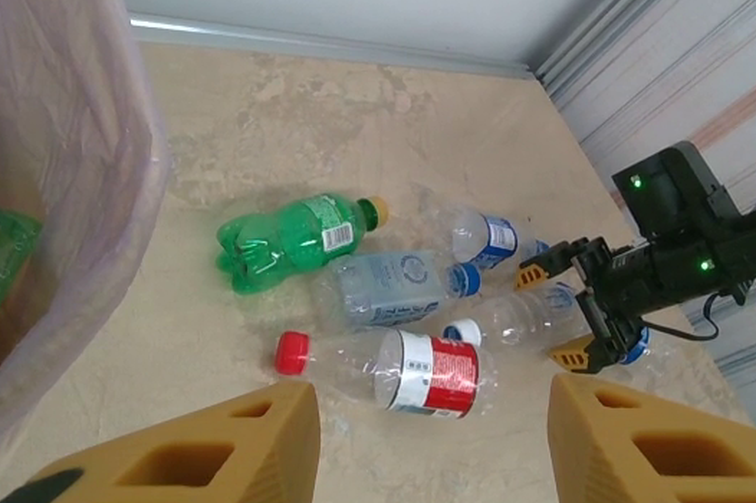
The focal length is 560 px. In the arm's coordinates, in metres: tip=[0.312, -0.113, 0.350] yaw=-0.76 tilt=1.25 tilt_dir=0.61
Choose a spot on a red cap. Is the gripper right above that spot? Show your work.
Red cap: at (292, 354)
Where the gripper would land: below the image
Gap right in the image ≈ 0.068 m
Gap up in the image ≈ 0.152 m
Image right, in the arm's axes = (cos(yaw), sin(yaw)) = (cos(-0.76), sin(-0.76)) = (0.725, -0.689)
Image up, in the arm's axes = (-sin(yaw), cos(yaw)) = (0.689, 0.725)
Move = gap right × image right + gap up × image up = 0.068 × (0.725, -0.689) + 0.152 × (0.689, 0.725) = (0.154, 0.063) m
Goal = tip + move = (0.312, -0.113) + (0.154, 0.063) = (0.466, -0.050) m
Distance to move = √(0.154² + 0.063²) = 0.166 m
Lined up (within 0.02 m)? 0.166 ≥ 0.02, so no
